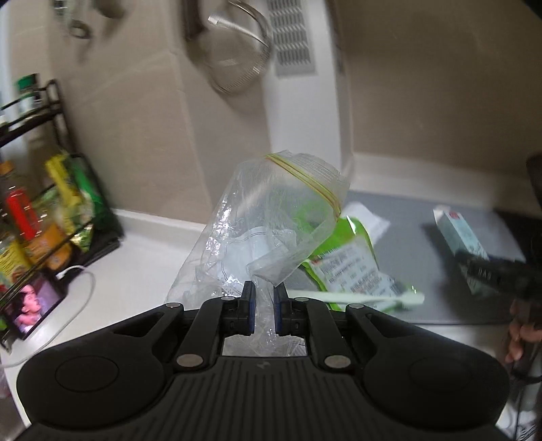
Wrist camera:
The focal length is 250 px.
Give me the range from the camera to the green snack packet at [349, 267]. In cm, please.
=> 31.8 cm
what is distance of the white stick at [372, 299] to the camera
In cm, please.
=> 26.6 cm
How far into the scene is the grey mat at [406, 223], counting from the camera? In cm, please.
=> 40.7 cm
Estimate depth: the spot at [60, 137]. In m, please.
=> 0.453 m
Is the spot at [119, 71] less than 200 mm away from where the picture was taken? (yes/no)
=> no
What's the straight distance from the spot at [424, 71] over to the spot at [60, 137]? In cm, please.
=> 88.4 cm
